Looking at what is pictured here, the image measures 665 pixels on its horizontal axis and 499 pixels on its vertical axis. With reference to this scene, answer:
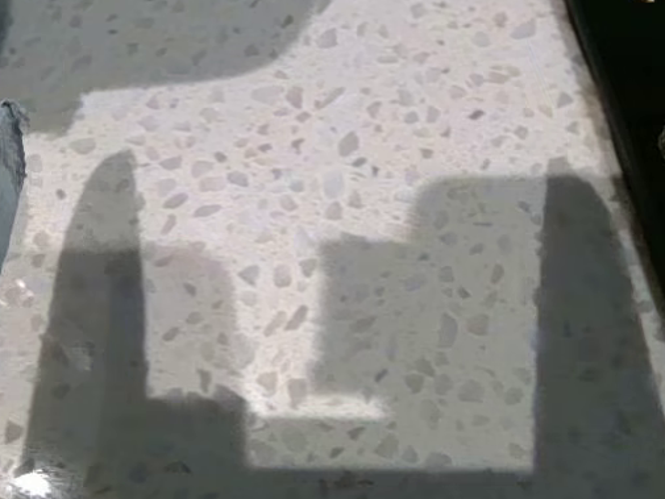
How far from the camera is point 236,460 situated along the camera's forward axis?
147 mm

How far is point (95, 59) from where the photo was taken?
174 millimetres

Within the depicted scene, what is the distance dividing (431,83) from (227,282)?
0.187ft

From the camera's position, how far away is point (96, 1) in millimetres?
179

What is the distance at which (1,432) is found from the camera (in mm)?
148

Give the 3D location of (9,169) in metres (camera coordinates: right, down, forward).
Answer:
(-0.044, -0.011, 0.115)

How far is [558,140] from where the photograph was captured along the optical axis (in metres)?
0.166

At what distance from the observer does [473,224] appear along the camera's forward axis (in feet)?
0.527

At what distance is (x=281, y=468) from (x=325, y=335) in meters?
0.024

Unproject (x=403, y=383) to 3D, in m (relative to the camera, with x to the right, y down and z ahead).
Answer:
(0.012, 0.023, 0.151)

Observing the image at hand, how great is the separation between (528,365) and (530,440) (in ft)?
0.041

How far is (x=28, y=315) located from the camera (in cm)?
15.5

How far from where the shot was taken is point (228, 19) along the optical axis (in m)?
0.177

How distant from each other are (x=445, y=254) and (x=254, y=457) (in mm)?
49

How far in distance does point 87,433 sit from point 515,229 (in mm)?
85

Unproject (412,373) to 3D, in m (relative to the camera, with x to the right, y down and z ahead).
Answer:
(0.014, 0.021, 0.152)

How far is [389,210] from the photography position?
0.531 ft

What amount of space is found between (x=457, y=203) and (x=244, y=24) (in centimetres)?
5.9
